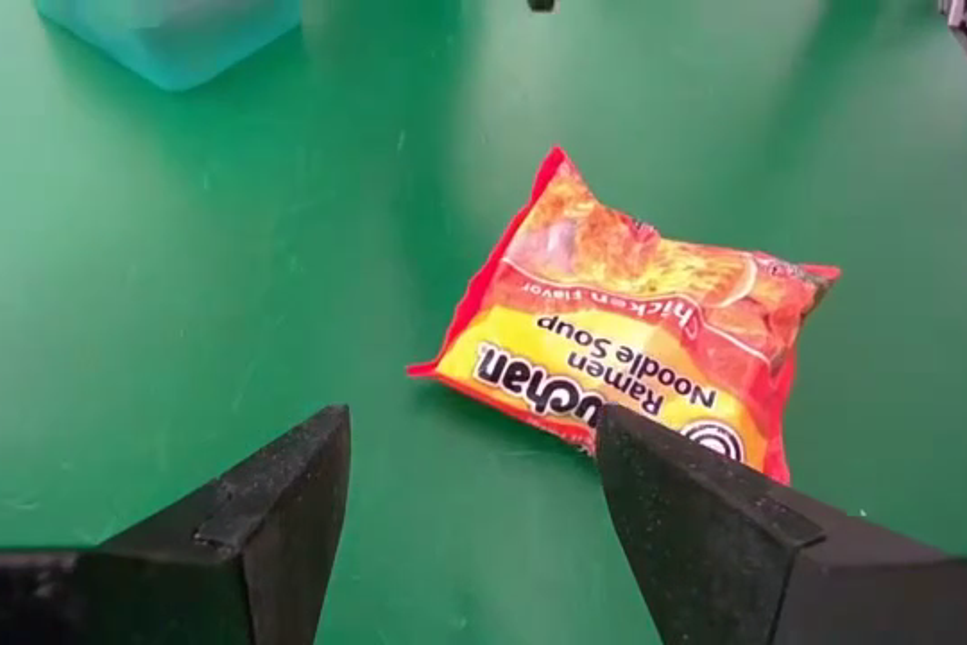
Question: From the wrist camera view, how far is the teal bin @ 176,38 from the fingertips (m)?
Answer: About 0.313 m from the teal bin @ 176,38.

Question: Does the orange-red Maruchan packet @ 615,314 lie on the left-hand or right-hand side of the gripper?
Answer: Hmm, right.

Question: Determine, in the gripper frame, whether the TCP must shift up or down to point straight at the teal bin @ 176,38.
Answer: Go up.

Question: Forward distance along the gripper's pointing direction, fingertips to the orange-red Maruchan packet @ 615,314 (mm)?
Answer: Roughly 109 mm ahead of the tips.

